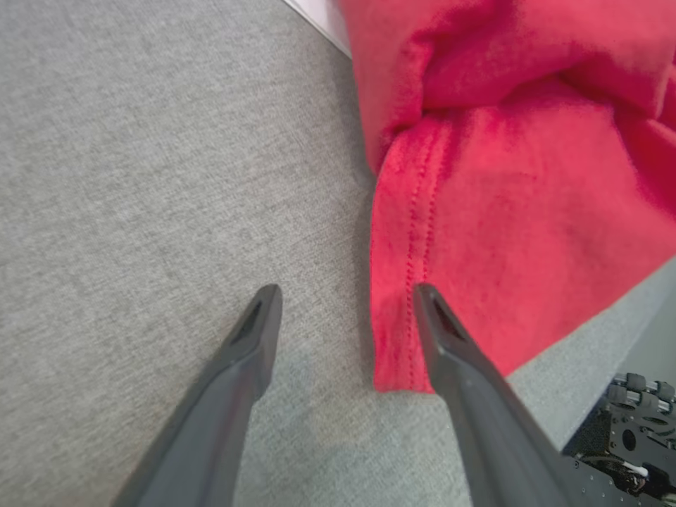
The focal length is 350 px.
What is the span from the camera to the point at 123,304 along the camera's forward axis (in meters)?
0.103

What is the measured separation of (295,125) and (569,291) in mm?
122

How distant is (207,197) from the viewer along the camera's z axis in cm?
12.1

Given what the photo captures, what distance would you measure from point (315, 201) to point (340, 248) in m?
0.020

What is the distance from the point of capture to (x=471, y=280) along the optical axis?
11.8 cm

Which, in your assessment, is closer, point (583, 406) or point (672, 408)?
point (583, 406)

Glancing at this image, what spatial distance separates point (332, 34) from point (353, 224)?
9.6cm

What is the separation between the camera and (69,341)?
9.6cm

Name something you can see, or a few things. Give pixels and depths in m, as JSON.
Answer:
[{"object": "stitched hem", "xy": [412, 235], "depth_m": 0.118}]

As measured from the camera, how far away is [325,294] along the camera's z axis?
0.413 feet

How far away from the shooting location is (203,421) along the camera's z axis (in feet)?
0.208

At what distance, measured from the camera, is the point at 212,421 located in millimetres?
64

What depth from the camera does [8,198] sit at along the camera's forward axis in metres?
0.101

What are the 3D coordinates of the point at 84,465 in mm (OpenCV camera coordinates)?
(-67, 56, 89)

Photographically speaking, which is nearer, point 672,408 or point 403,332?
point 403,332

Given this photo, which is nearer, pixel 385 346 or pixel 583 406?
pixel 385 346

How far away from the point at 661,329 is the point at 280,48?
3.125ft

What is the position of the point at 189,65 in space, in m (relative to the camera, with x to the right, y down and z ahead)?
(-0.056, -0.071, 0.135)
